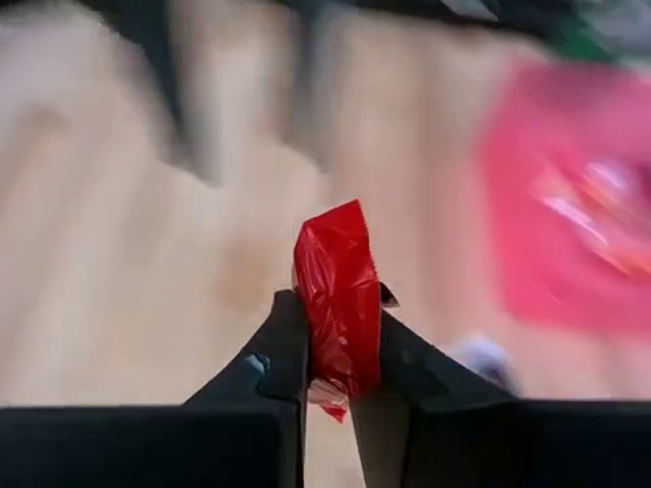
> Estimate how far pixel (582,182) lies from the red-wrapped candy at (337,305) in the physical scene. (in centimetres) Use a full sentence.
Between the red-wrapped candy at (337,305) and pixel (582,182), the distance is 34.7 centimetres.
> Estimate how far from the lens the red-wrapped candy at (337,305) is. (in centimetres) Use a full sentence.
The distance from the camera to the red-wrapped candy at (337,305) comes out to 8.8 centimetres.
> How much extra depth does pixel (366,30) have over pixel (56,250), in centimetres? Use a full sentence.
Compared with pixel (56,250), pixel (366,30) is farther from the lens by 17.2 centimetres.
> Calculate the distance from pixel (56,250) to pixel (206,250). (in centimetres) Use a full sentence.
The actual distance between pixel (56,250) and pixel (206,250) is close to 9.3 centimetres.
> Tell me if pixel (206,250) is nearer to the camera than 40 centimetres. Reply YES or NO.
YES
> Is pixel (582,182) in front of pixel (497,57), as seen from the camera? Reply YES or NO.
YES
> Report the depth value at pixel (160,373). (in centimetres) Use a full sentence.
Pixel (160,373) sits 23.4 centimetres from the camera.
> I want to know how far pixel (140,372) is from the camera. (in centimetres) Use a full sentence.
Relative to the camera, pixel (140,372) sits at a depth of 23.3 centimetres.
